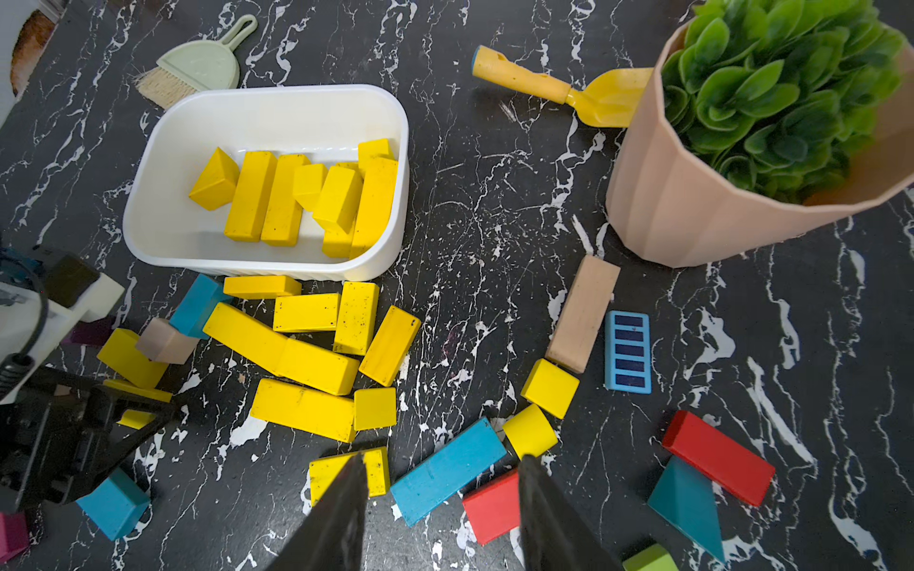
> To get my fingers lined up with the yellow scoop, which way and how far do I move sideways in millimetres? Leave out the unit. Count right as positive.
+155
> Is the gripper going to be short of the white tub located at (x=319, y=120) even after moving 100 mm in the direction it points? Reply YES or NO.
YES
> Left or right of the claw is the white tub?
left
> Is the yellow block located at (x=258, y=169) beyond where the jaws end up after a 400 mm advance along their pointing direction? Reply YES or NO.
NO
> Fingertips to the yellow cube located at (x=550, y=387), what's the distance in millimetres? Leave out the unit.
161
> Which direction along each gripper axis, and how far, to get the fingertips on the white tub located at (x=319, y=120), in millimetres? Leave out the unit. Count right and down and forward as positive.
[-126, -86, +289]
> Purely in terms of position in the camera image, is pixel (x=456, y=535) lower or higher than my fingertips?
lower
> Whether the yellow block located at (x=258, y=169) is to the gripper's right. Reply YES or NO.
NO
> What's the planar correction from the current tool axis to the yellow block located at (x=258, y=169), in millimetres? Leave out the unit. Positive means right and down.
[-194, -44]
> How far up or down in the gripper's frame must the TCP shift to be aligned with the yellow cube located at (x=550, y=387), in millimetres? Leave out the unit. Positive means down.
+77
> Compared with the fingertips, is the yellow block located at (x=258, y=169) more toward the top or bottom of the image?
top
